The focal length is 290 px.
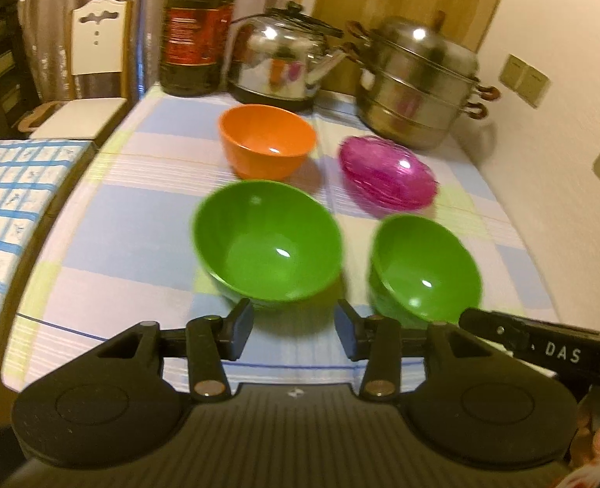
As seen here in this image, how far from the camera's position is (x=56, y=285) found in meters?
0.24

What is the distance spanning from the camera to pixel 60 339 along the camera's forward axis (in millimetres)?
213

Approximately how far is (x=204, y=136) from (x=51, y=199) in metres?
0.60

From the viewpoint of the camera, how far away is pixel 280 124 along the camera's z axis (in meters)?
0.46

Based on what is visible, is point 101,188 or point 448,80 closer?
point 101,188

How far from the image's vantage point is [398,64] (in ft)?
1.61

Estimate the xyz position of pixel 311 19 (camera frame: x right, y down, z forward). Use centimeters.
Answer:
(3.1, -54.7, 55.4)

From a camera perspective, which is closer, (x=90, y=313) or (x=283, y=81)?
(x=90, y=313)

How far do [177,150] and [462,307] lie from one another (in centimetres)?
47.5

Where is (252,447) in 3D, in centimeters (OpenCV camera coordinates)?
(-0.9, 3.8, 4.4)

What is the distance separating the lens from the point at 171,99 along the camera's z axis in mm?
538

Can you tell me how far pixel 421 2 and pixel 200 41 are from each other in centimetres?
57.6

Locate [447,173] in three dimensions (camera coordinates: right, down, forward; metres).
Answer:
(0.343, -0.160, 0.599)

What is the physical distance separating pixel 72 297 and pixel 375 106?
0.65m

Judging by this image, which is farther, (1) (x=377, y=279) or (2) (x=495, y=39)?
(2) (x=495, y=39)

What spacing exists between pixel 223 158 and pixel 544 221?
66.2 centimetres

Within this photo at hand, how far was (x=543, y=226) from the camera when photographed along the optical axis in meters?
0.46

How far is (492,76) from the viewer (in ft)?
1.90

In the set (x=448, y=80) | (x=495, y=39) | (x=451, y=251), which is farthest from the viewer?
(x=495, y=39)

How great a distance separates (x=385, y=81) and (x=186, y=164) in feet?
1.43

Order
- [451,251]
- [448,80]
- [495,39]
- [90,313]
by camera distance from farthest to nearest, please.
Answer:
[495,39] → [448,80] → [451,251] → [90,313]

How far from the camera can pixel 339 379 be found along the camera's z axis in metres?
0.28

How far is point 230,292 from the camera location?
0.766 ft
